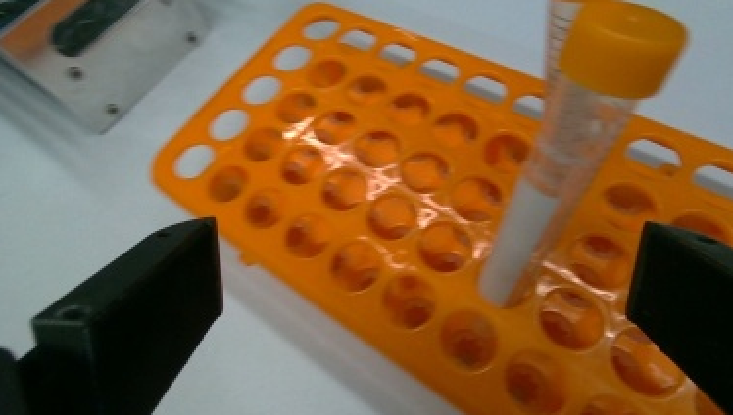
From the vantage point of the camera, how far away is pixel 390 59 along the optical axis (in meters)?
0.199

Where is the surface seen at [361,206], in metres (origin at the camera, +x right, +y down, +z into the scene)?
(-0.002, 0.000, 0.159)

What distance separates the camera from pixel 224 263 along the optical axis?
0.706 feet

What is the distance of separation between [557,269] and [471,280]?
0.091ft

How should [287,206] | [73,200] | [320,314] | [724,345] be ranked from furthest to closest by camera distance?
[73,200] > [320,314] > [287,206] > [724,345]

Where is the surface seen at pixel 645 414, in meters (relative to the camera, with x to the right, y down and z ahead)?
(0.076, 0.057, 0.114)

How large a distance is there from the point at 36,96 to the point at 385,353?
1.037 feet

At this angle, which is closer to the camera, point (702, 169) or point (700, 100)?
point (702, 169)

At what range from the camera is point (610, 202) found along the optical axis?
145 millimetres

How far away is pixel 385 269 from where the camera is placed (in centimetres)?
14.7

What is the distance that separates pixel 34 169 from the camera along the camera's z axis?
0.890ft

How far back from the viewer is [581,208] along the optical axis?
142mm

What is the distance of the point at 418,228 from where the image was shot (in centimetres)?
15.1

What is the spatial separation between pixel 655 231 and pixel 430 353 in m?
0.076

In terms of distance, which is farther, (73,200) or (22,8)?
(73,200)

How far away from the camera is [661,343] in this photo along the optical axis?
0.080 meters

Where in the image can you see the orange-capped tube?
(577, 151)

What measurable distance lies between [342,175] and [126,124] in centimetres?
18.2
